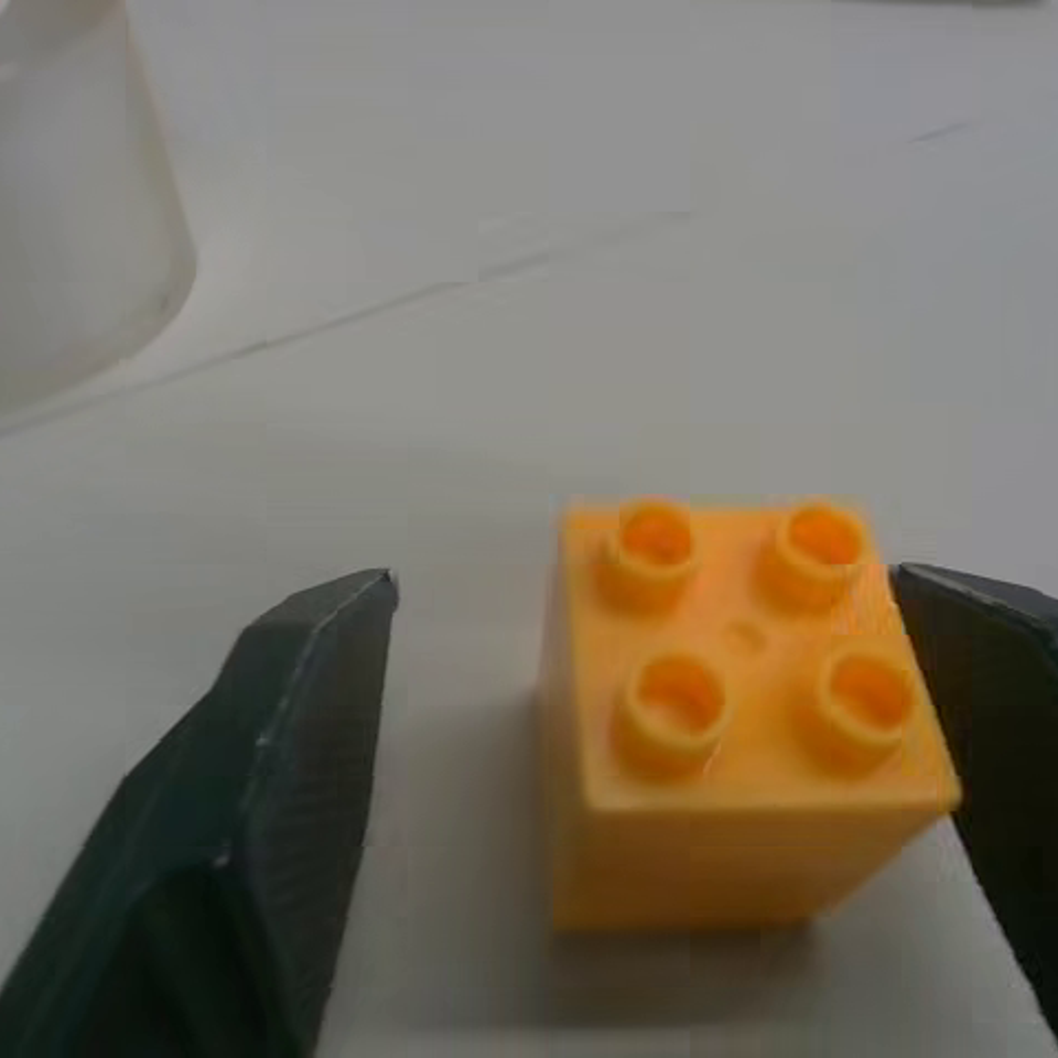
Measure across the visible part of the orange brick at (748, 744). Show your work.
True span ≈ 4.5 cm
Edges: (743, 509), (753, 926)
Span in pixels = √((753 - 743)² + (926 - 509)²) = 417 px
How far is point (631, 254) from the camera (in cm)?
17.9
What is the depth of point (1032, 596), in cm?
8.6
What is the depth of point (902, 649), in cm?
8.0
